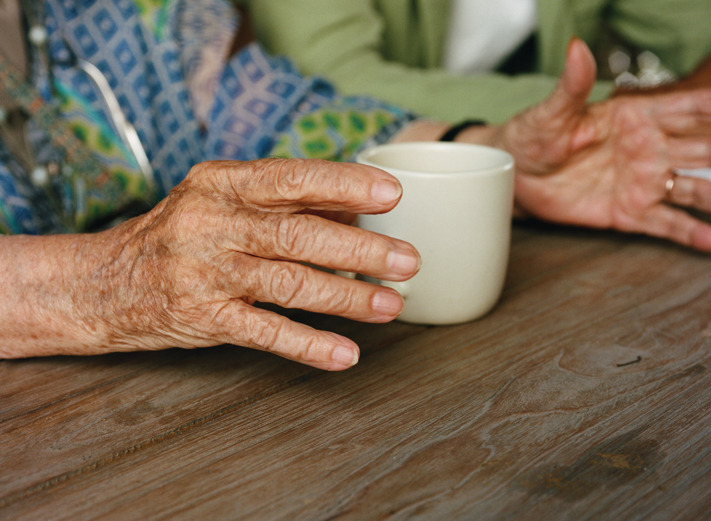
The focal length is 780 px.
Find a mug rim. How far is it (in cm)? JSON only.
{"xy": [442, 146], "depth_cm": 41.7}
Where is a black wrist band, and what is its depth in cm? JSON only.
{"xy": [460, 128], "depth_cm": 54.1}
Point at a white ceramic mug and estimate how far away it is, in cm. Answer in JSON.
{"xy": [449, 225], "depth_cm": 37.0}
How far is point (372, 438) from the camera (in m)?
0.312
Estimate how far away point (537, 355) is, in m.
0.365
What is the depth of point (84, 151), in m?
0.500
